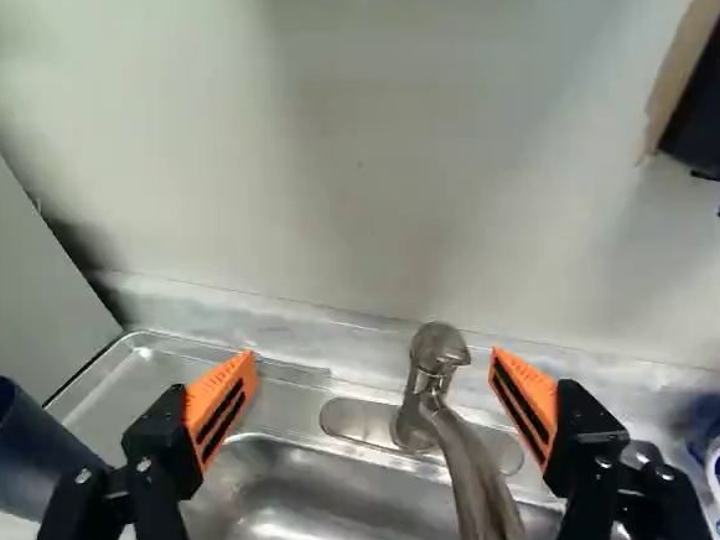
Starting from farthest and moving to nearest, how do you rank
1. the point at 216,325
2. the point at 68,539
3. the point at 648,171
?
1. the point at 216,325
2. the point at 648,171
3. the point at 68,539

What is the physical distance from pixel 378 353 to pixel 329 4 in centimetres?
38.0

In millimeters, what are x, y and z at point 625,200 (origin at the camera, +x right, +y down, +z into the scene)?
(238, -63, 260)

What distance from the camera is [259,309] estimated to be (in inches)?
17.49

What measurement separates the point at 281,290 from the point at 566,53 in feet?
1.288

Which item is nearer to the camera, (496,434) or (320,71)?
(320,71)

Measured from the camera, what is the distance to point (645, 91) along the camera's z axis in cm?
21.6

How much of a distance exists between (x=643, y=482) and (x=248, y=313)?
44.3 centimetres

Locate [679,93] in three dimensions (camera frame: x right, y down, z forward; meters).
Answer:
(0.237, -0.131, 0.211)

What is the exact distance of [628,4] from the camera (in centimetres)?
19.4

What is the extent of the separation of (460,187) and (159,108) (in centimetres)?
31.9

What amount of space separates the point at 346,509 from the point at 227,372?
412 mm

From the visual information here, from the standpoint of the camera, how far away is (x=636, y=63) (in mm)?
209

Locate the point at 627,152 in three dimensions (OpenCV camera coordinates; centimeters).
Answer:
(22.2, -9.7, 24.0)

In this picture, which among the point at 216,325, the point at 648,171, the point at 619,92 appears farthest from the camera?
the point at 216,325

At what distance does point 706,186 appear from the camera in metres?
0.236

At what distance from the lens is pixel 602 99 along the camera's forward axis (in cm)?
22.6

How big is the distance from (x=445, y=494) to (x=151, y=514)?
36.7cm

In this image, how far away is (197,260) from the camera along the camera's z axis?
0.442 m

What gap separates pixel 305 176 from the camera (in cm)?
32.5

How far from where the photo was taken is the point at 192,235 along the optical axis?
41.5 cm

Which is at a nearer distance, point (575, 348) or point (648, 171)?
point (648, 171)

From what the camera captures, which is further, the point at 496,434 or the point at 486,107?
the point at 496,434
